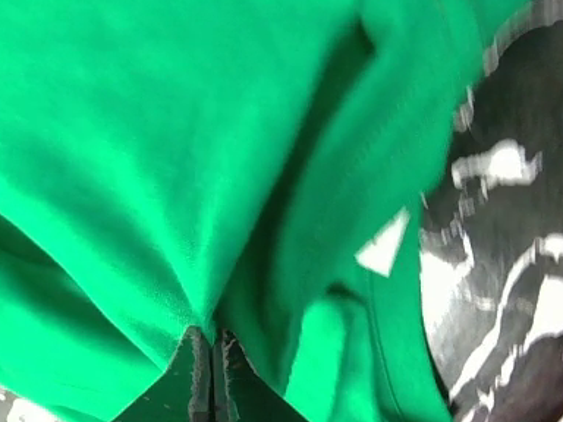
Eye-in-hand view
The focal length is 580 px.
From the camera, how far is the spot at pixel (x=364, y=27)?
18.0 centimeters.
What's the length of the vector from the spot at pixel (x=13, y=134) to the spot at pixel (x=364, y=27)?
13.0 centimeters.
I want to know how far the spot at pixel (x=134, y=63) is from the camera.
19.8 centimeters.
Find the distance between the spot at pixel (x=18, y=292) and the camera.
22.9 centimeters.
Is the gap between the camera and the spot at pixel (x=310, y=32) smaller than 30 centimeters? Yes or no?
Yes.
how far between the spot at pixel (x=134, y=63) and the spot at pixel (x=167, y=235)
6.0 centimeters.
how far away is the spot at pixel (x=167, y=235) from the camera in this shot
19.1 centimeters.
